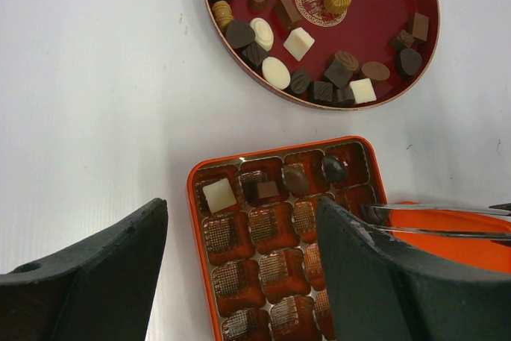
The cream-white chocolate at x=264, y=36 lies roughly 267 mm from the fingertips.
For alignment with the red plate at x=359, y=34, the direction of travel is right.
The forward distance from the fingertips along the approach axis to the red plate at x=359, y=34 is 299 mm.
